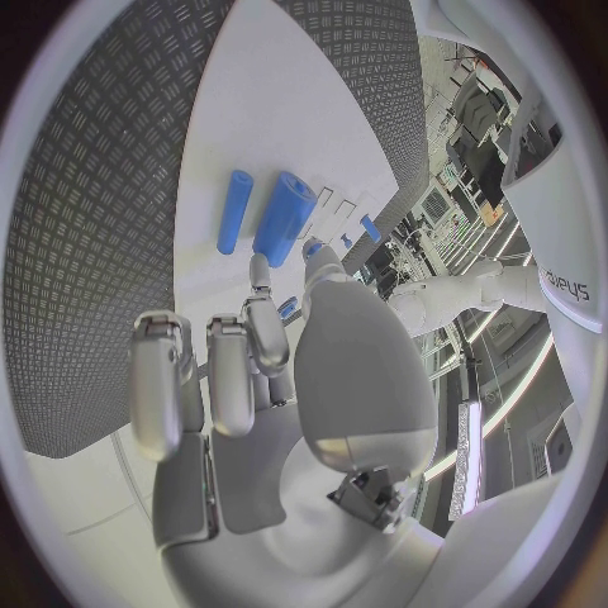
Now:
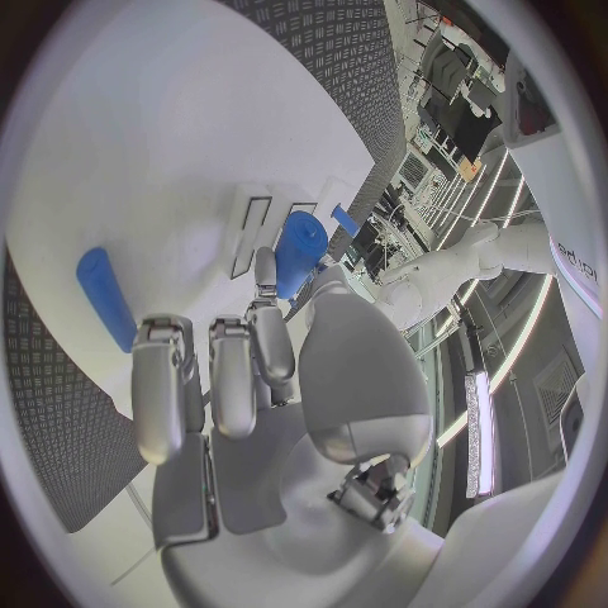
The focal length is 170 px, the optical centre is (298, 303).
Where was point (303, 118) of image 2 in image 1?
[357, 146]
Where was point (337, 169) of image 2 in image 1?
[370, 185]
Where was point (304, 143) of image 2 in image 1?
[354, 162]
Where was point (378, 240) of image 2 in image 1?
[392, 264]
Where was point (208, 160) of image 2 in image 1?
[306, 154]
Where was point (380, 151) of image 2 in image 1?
[404, 177]
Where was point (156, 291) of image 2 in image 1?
[247, 222]
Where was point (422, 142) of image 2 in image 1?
[447, 179]
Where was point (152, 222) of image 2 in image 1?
[269, 174]
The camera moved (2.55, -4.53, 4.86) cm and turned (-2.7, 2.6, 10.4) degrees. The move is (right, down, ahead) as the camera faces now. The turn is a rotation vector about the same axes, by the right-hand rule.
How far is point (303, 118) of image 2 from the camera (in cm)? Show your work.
In image 1: (357, 146)
Lens distortion: too large to triangulate
Depth ≈ 8.7 cm
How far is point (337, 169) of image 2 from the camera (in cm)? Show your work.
In image 1: (370, 185)
Lens distortion: too large to triangulate
Depth ≈ 16.5 cm
